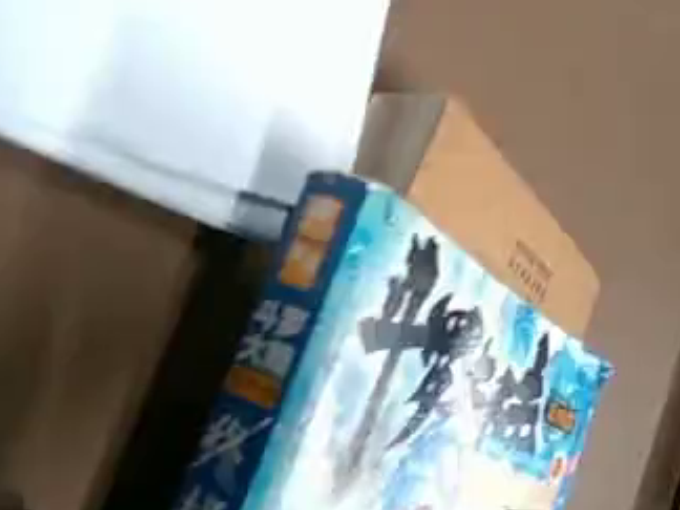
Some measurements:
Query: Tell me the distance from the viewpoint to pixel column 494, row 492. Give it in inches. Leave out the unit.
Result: 8.4
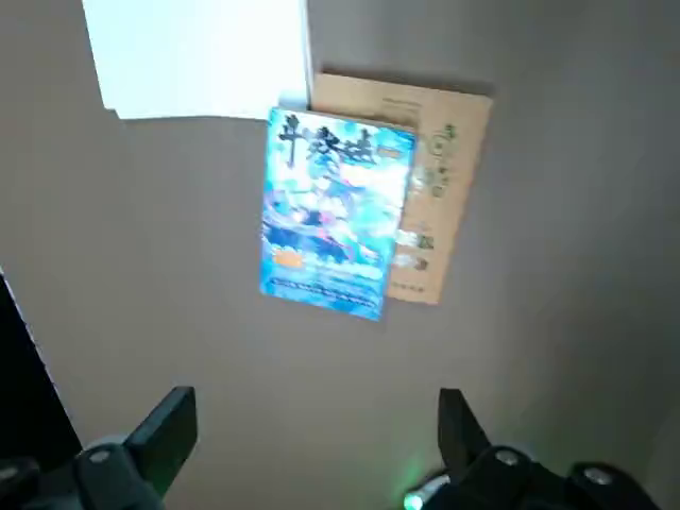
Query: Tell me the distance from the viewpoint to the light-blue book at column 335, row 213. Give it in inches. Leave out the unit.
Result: 16.8
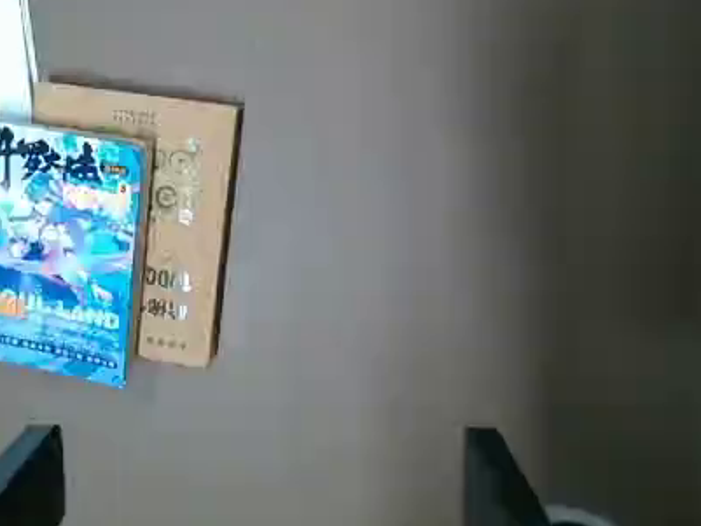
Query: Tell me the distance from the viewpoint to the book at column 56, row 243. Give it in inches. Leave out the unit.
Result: 21.6
